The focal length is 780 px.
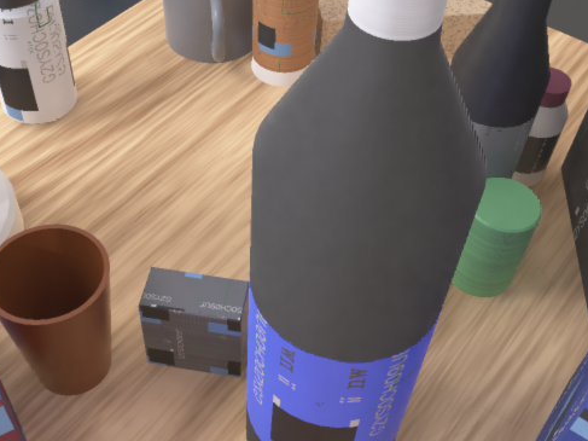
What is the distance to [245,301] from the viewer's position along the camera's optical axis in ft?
1.484

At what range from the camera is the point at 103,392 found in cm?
47.9

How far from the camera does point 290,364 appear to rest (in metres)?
0.341

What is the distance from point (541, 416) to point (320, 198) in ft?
0.963

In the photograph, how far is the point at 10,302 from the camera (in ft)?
1.457

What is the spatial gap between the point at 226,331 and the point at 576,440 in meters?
0.226

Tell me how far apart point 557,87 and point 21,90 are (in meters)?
0.398

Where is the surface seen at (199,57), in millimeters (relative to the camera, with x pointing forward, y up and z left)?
(691, 145, 84)

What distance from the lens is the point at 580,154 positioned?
58.9cm

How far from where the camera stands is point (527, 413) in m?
0.487

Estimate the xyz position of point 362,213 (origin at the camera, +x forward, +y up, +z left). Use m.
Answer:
(0.263, 0.002, -0.023)

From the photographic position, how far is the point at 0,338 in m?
0.499

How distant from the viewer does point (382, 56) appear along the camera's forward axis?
0.243m

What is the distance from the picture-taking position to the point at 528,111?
0.482 m

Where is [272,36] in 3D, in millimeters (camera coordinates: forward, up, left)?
(642, 151, 18)

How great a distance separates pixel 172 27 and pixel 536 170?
0.331 meters
